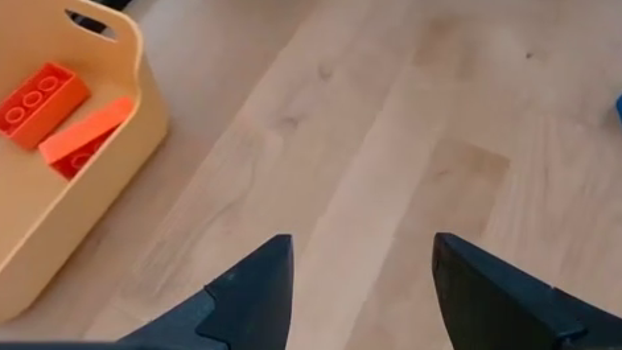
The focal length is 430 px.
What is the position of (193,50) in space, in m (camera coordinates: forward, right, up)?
(0.352, -0.095, 0.101)

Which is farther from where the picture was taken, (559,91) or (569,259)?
(559,91)

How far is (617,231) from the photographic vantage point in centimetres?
24.2

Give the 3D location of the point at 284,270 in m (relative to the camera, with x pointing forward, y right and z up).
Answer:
(0.089, -0.005, -0.020)

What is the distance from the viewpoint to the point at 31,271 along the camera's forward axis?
238mm

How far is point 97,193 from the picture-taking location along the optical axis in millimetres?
261

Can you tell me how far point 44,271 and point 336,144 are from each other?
0.193 meters

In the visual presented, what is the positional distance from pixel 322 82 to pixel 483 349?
264mm

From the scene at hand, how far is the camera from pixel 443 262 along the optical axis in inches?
3.79

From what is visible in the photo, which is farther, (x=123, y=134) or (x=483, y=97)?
(x=483, y=97)

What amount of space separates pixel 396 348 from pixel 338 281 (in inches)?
1.89

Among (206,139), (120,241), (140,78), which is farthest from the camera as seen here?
(206,139)

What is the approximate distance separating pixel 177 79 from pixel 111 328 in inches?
7.37

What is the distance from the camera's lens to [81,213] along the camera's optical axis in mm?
256

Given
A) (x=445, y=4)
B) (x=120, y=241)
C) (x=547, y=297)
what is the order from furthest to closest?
(x=445, y=4) > (x=120, y=241) > (x=547, y=297)

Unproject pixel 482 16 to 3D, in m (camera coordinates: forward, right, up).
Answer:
(0.333, 0.135, 0.125)

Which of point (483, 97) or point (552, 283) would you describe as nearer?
point (552, 283)

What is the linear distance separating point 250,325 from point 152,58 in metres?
0.332

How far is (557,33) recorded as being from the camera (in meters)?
0.316

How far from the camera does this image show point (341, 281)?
247 millimetres

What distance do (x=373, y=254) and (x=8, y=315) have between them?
0.214m

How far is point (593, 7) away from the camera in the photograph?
324 mm

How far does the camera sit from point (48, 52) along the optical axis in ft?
1.059
